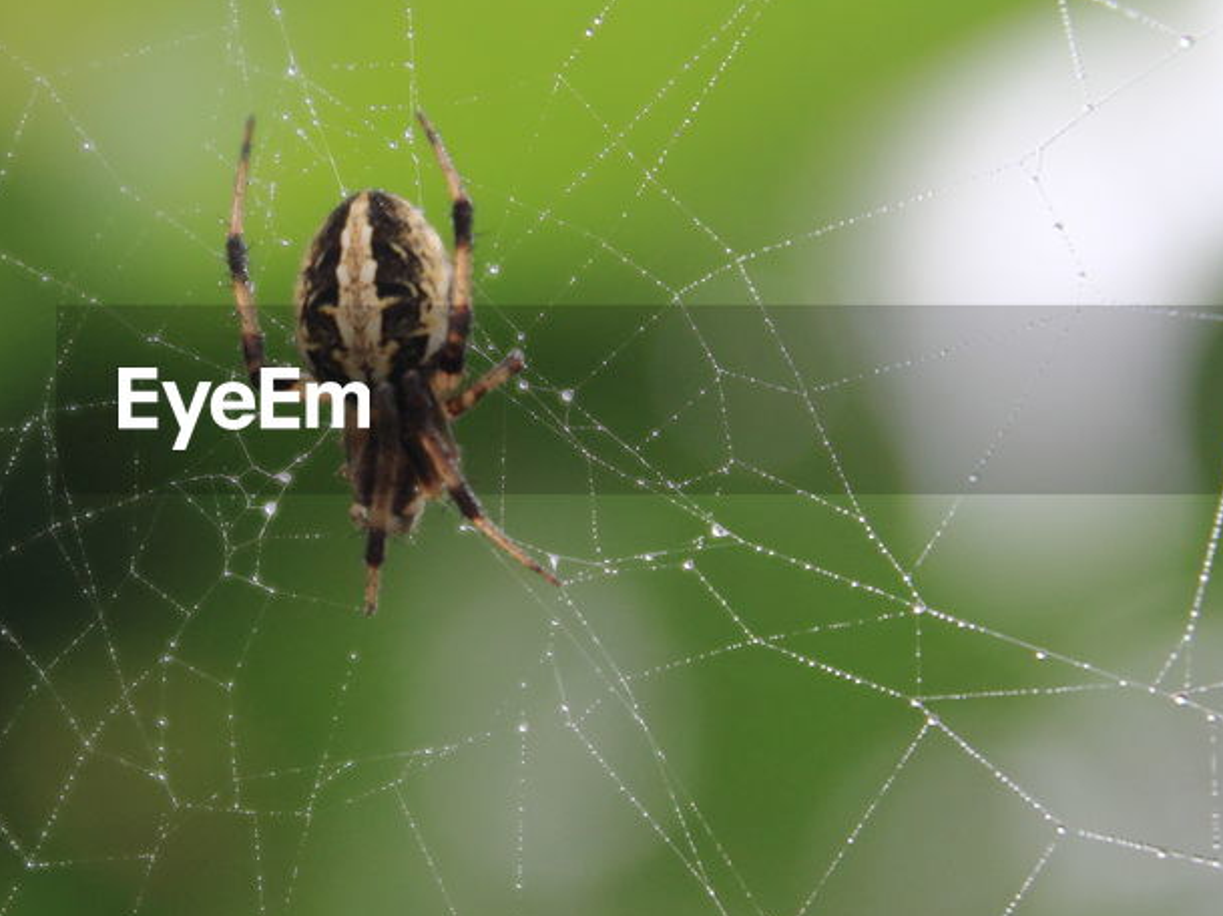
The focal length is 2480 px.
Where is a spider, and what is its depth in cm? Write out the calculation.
Pixel: (384, 348)
Opposite edges: (250, 121), (378, 605)
Size in the image = √((378 − 250)² + (605 − 121)²) = 501 px
Physical size ≈ 1.9 cm
Depth = focal length × physical size ÷ size in the image = 2480 × 1.9 ÷ 501 = 9.4 cm
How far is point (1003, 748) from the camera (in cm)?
8.1
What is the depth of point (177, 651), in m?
0.08
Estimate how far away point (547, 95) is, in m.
0.07
